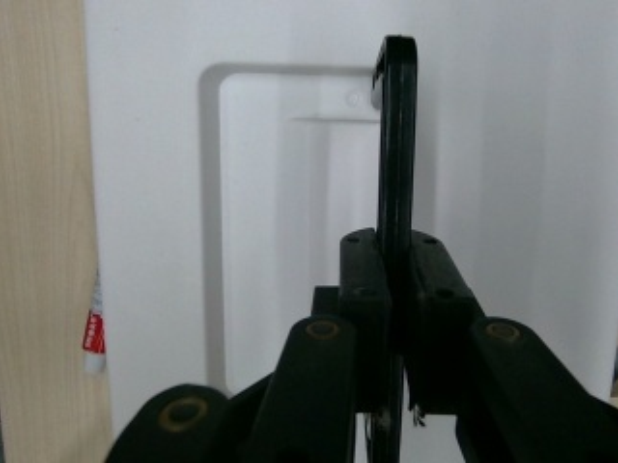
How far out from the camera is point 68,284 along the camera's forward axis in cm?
32.5

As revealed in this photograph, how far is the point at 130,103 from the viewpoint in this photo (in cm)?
16.5

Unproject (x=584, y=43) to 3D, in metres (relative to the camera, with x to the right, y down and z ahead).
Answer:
(0.103, -0.071, 0.148)

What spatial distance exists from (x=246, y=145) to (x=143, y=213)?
4.9cm

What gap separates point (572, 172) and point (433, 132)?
5.8cm

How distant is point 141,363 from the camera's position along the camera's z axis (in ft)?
0.606

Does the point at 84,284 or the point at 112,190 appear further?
the point at 84,284

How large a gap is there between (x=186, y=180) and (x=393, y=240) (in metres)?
0.106

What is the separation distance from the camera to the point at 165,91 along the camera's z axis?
0.163 meters

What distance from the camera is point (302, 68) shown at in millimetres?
160

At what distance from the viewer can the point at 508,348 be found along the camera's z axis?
6.4cm

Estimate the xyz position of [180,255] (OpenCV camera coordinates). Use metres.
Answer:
(-0.052, 0.010, 0.176)

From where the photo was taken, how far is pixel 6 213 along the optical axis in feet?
1.038

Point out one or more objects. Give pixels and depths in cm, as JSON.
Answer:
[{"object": "thin black carry handle", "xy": [396, 145], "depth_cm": 8.6}]

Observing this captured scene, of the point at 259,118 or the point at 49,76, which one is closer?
the point at 259,118

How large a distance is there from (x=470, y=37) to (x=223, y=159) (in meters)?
0.105

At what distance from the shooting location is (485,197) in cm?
16.2

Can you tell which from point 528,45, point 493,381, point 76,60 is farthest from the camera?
point 76,60
